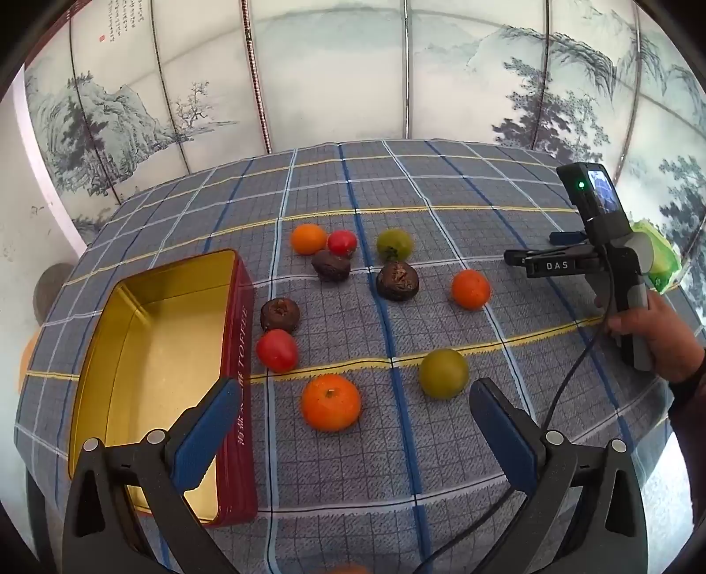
Measured side to side, is the red fruit at pixel (276, 349) larger than 7 centimetres?
no
Distance of the green fruit at pixel (445, 367) from the lens, in centimetres?
17.3 centimetres
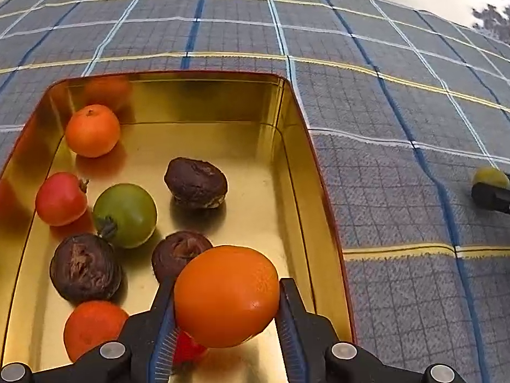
Measured side to side, is the orange at pixel (226, 293) larger than 8 centimetres?
no
Distance of the orange at pixel (226, 293) from the lens, in centimetres?
9.7 centimetres
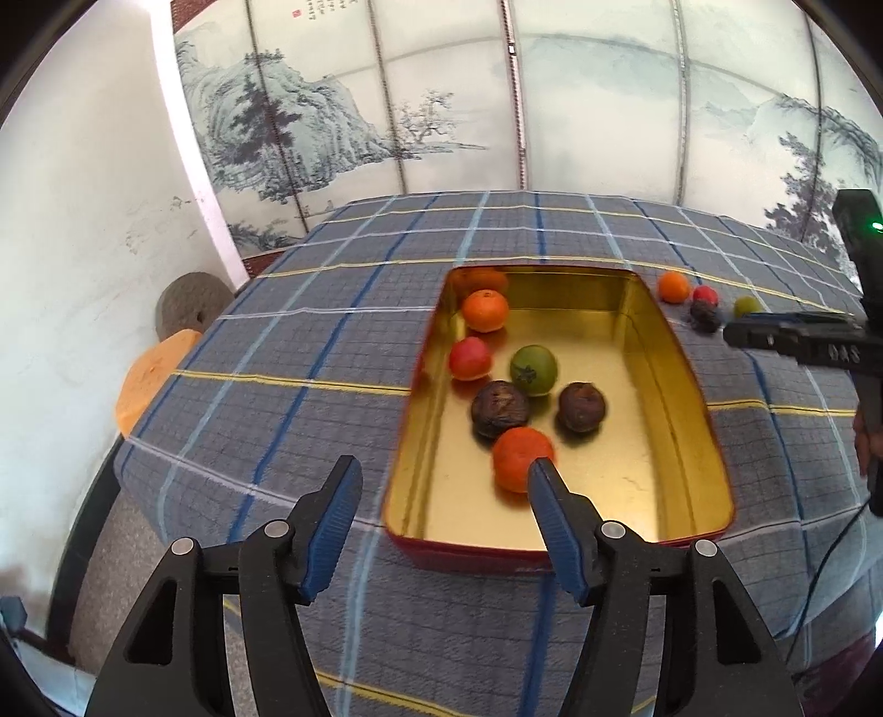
Measured side to side, is the green fruit at pixel (531, 367) larger than 7 centimetres?
no
Distance of the green fruit at pixel (531, 367) from the lens, in centimetres?
22.1 centimetres
